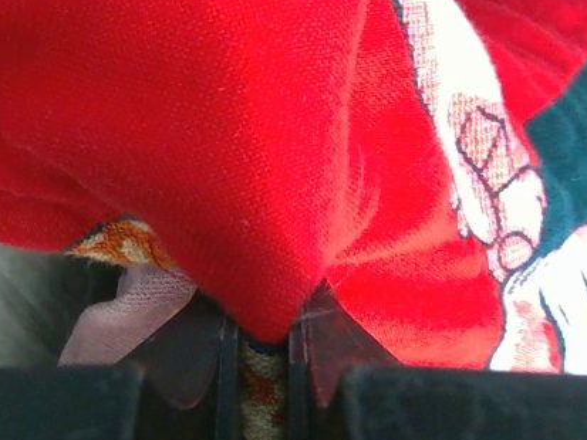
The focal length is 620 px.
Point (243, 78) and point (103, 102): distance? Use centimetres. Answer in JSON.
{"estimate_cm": 2}
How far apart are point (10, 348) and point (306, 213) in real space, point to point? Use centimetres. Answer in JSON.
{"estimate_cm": 20}
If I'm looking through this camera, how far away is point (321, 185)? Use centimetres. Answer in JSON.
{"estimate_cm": 10}
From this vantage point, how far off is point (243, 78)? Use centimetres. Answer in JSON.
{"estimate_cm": 9}
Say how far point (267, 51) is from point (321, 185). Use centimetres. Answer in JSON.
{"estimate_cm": 2}
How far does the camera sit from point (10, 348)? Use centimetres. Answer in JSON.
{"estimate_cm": 25}
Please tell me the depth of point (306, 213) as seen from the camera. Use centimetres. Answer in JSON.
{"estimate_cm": 10}
